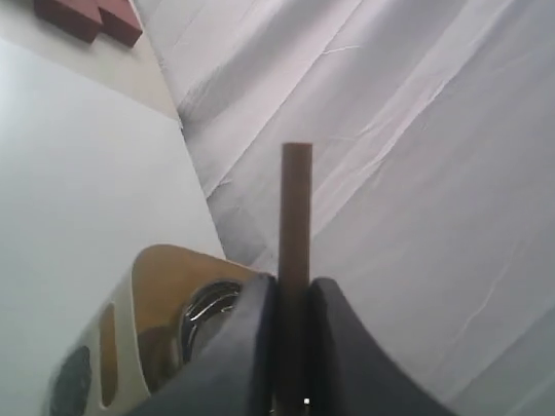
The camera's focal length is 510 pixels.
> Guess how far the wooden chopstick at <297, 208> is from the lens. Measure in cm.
Maybe 11.1 centimeters.
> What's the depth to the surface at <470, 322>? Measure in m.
I'd say 0.547 meters.
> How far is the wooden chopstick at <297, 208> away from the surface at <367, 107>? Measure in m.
My estimate is 0.640 meters.
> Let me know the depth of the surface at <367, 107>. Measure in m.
Somewhere near 0.722 meters.
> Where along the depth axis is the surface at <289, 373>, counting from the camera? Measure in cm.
Approximately 10.9 centimeters.
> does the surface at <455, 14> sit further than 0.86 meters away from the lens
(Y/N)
N
